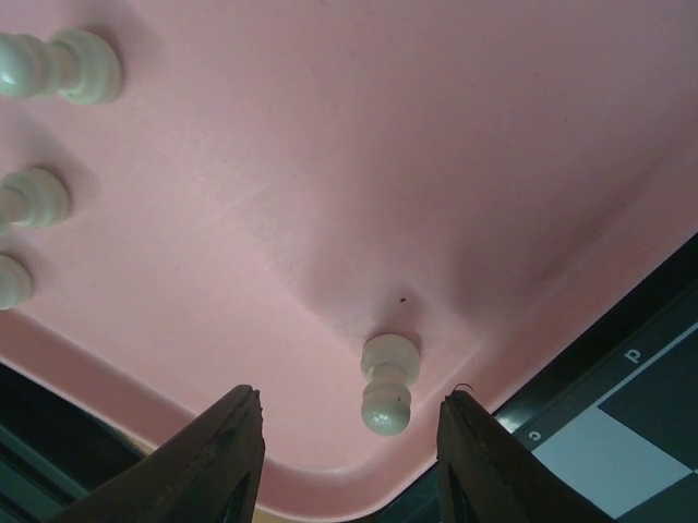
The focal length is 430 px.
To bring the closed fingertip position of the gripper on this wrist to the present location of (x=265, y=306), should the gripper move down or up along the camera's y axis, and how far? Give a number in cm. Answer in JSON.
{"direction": "up", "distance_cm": 2.1}

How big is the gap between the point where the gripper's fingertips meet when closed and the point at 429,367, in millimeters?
34

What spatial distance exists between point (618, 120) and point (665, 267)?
33 millimetres

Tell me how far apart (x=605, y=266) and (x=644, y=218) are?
0.043 feet

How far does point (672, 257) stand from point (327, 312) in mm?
81

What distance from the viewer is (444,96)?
94 millimetres

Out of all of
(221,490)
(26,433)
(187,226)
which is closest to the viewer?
(221,490)

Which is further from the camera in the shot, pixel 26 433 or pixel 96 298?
pixel 26 433

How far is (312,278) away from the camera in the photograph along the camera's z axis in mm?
116

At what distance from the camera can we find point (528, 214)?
0.100 m

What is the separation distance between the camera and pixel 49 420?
0.556 feet

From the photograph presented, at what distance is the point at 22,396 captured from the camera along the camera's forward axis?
166 millimetres

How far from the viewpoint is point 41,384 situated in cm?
13.0

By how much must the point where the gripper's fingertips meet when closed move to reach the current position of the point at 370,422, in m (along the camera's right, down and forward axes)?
(0.004, 0.004, 0.005)

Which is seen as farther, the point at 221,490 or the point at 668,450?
the point at 668,450

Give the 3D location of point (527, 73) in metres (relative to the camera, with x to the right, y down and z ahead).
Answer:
(0.037, -0.040, 0.089)

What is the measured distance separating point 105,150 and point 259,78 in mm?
47

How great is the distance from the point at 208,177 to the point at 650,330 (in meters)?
0.110

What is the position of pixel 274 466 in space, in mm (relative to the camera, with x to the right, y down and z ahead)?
(-26, 70, 144)

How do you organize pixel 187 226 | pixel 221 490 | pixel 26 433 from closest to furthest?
pixel 221 490 → pixel 187 226 → pixel 26 433

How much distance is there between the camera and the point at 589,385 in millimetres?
101

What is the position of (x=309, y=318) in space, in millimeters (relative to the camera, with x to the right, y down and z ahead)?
(-11, 16, 121)

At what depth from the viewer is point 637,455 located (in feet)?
0.349

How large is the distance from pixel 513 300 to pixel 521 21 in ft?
0.209

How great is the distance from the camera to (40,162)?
0.115 m

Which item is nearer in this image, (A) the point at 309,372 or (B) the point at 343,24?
(B) the point at 343,24

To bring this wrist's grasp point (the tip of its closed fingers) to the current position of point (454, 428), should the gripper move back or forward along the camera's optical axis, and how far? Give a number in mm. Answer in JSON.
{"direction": "back", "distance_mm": 17}
